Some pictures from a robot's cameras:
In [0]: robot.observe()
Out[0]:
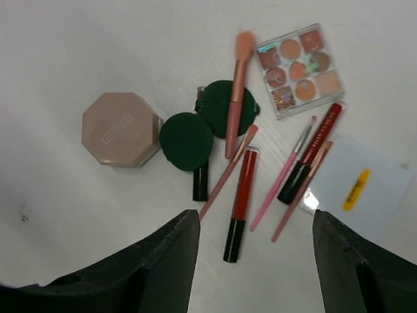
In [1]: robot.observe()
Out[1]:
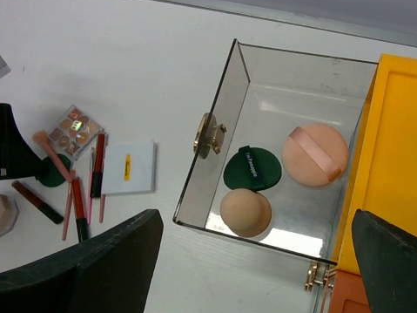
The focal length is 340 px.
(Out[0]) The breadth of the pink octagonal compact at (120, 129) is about 6.7 cm.
